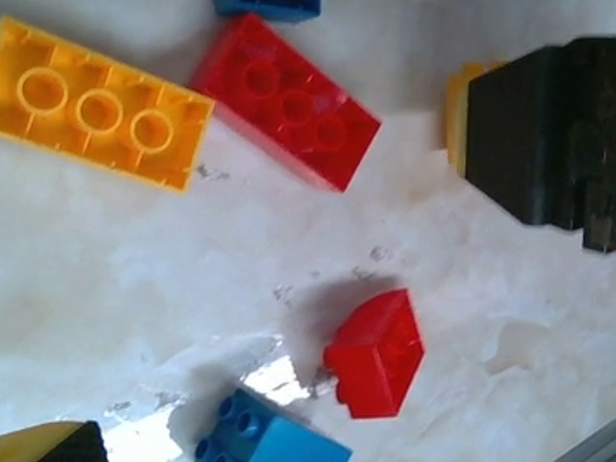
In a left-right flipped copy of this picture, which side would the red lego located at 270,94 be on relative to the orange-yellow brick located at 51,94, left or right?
Left
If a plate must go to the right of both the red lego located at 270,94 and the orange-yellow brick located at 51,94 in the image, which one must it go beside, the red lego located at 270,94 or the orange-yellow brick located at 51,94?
The red lego
